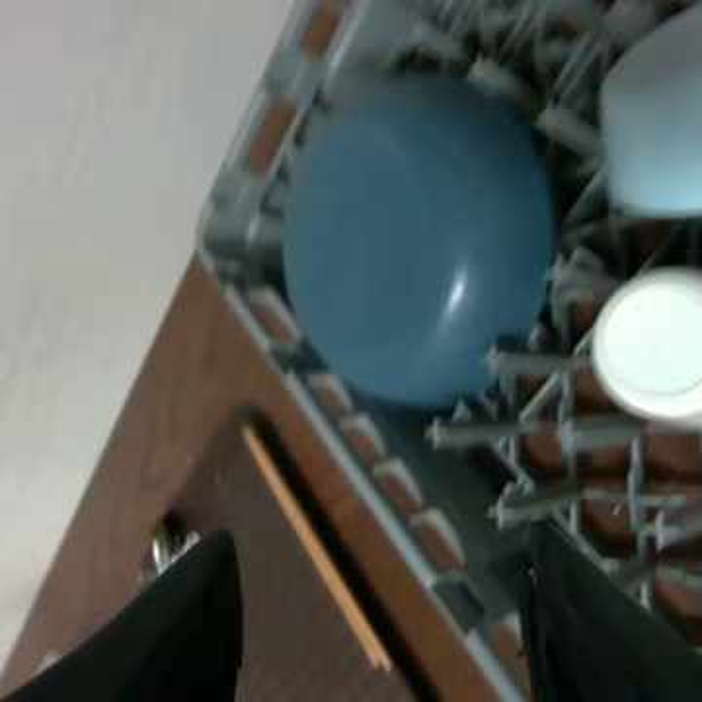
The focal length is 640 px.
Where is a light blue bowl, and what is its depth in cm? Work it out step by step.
Location: (420, 197)
Edges: (419, 78), (419, 404)
Apparent size = 404 − 78 = 326 px
Actual size ≈ 17.8 cm
Distance from the camera = focal length × actual size ÷ apparent size = 640 × 17.8 ÷ 326 = 34.9 cm
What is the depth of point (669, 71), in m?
0.24
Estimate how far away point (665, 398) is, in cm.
24.1
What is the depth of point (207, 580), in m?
0.08
